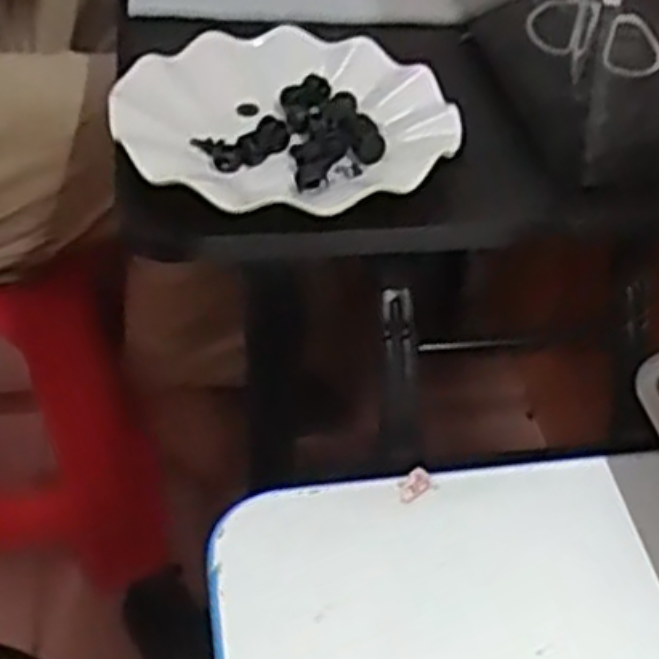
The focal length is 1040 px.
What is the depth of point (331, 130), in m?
0.572
